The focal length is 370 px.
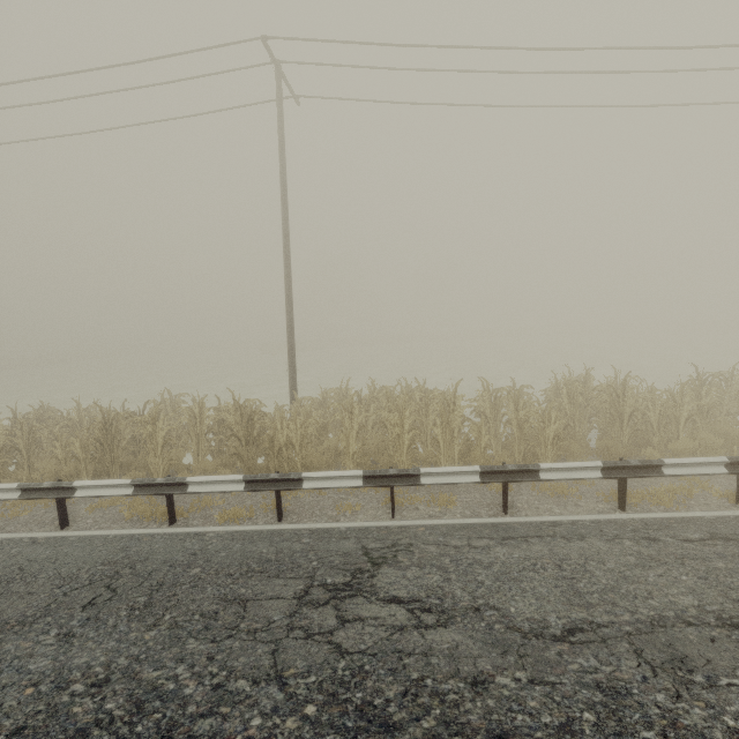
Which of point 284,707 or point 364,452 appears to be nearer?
point 284,707

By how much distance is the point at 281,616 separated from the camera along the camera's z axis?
4172 mm

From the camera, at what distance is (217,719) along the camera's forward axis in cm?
307

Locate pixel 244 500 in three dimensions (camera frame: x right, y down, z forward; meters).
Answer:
(-2.60, 2.72, 7.66)

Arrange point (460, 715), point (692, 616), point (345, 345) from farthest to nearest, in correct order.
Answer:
point (345, 345)
point (692, 616)
point (460, 715)

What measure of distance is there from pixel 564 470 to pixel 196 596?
5765 millimetres

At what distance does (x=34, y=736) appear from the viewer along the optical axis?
3014 millimetres

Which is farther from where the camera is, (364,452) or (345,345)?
(345,345)

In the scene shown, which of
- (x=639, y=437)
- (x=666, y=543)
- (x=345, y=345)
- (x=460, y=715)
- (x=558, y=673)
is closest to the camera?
(x=460, y=715)

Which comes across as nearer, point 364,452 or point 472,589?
point 472,589

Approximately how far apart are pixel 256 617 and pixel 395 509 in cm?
327

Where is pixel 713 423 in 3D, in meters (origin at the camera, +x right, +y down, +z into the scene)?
(8.51, 1.33, 9.16)

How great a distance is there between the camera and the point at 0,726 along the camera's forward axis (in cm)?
310

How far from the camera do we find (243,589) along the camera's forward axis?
466 centimetres

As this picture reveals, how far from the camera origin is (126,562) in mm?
5379

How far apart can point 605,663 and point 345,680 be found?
2389mm

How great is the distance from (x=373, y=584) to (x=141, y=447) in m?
9.01

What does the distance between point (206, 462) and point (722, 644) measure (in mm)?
8689

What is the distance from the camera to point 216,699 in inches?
128

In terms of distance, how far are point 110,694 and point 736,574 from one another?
22.7 feet

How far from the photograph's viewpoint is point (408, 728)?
2932mm
